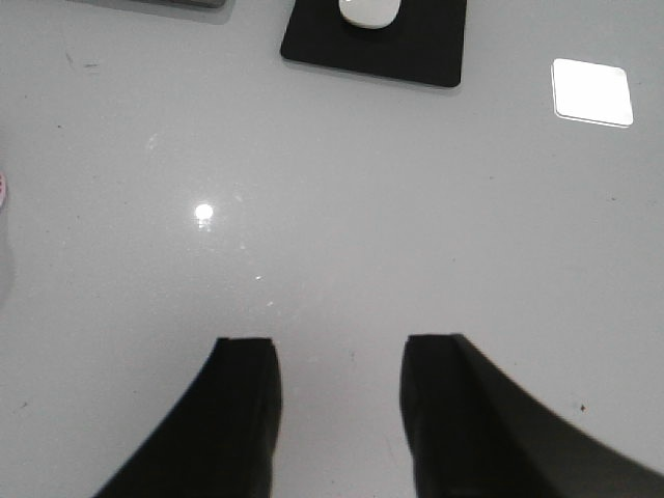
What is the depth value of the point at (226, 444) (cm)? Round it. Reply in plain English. It's about 8cm away.
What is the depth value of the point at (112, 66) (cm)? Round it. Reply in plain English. It's about 44cm away.
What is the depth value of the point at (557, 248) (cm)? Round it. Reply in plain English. It's about 38cm away.
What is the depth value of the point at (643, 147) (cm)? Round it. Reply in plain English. It's about 44cm away.
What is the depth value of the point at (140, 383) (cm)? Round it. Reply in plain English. It's about 32cm away.
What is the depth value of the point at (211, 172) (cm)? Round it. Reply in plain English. It's about 40cm away.
